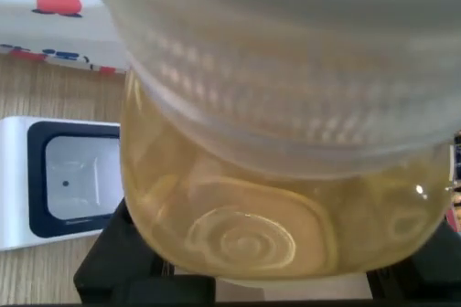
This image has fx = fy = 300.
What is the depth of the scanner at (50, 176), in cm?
22.7
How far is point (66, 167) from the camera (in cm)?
23.3
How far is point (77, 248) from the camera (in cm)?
28.1
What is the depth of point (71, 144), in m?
0.240
